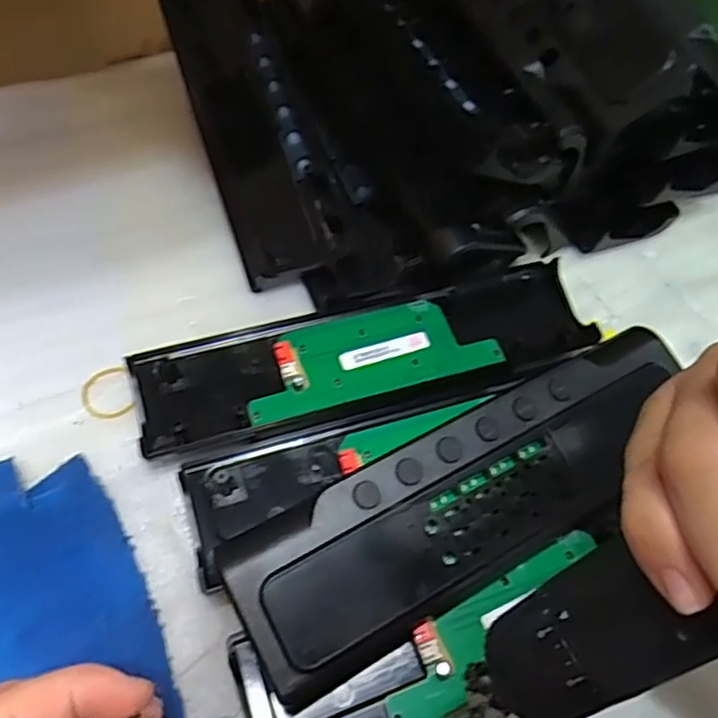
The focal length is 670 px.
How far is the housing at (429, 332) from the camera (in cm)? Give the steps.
Edges: (142, 429), (597, 326)
Real span: about 25.3 cm
Span in the image = sqrt((597 - 142)^2 + (429 - 326)^2) = 467 px
Distance from the camera = focal length * real span / span in the image = 670 * 25.3 / 467 = 36.3 cm
